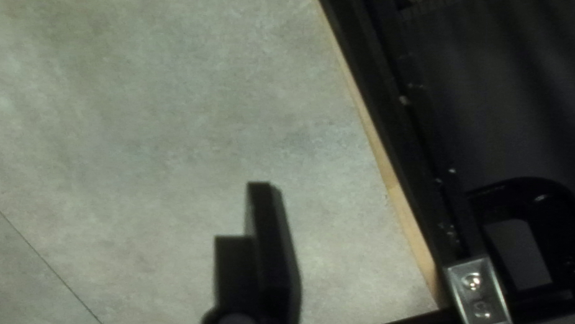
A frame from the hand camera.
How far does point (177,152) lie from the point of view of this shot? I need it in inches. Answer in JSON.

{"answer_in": 10.5}

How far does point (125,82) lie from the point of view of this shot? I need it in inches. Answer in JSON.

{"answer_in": 9.8}

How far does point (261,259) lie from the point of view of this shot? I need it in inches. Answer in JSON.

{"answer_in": 4.8}

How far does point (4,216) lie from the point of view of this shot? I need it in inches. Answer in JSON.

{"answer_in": 11.3}

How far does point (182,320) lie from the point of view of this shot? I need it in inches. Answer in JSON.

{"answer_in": 13.0}

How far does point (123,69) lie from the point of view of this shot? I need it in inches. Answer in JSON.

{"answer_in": 9.6}

